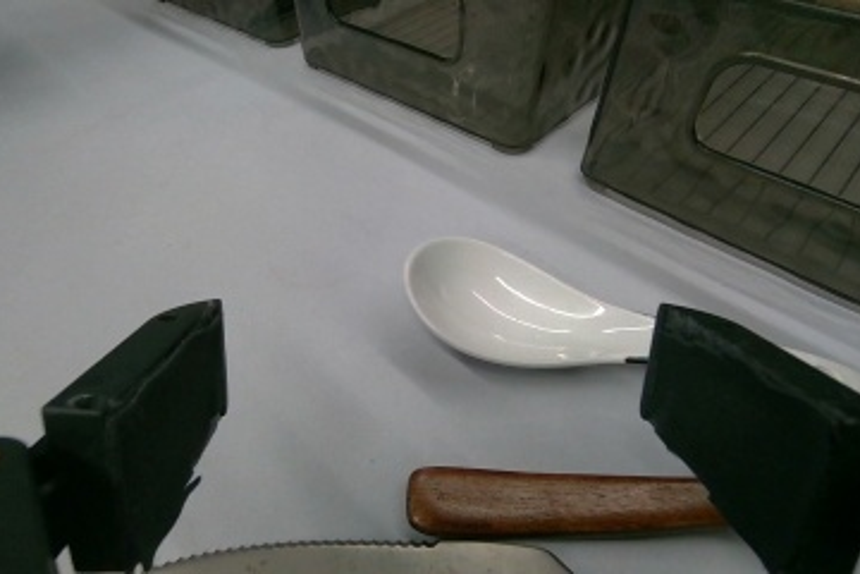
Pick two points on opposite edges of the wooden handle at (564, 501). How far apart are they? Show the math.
True size ~ 1.3 cm
Edges: (564, 474), (564, 534)
Apparent size = 534 - 474 = 60 px
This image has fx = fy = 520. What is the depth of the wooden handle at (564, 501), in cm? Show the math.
Depth = focal length * true size / apparent size = 520 * 1.3 / 60 = 11.3 cm
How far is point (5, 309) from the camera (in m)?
0.19
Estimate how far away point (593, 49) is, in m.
0.22
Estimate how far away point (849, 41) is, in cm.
12.9
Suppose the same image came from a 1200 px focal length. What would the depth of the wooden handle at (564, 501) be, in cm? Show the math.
Depth = focal length * true size / apparent size = 1200 * 1.3 / 60 = 26.0 cm
